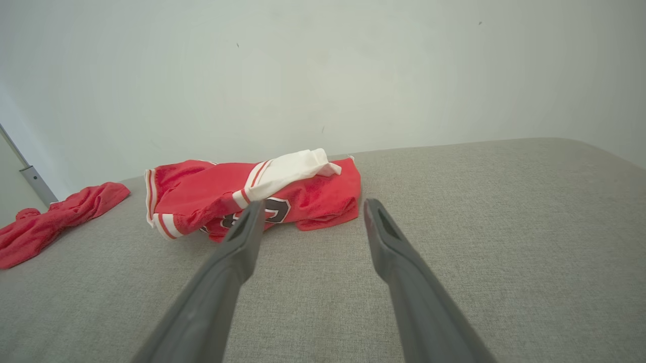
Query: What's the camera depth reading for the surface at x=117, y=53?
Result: Roughly 67.3cm
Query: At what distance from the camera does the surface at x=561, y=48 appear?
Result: Roughly 48.5cm
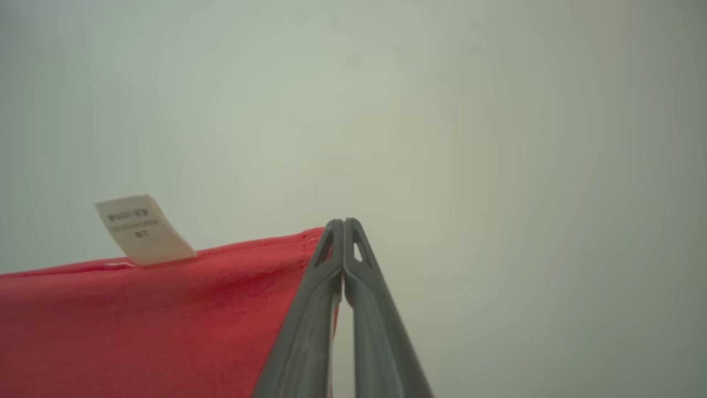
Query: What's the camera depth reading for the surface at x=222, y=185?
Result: Roughly 54.8cm
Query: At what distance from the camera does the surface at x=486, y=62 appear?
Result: Roughly 48.5cm
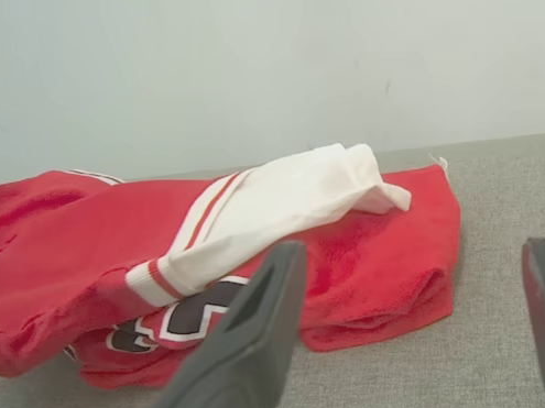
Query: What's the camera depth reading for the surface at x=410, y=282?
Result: Roughly 22.3cm
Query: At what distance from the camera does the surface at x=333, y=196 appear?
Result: Roughly 24.6cm
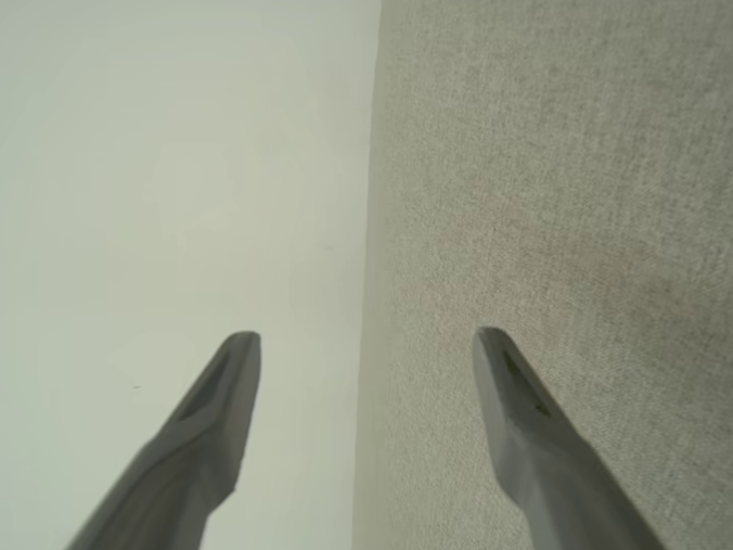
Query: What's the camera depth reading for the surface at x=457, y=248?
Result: Roughly 21.6cm
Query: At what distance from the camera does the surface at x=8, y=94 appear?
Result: Roughly 51.8cm
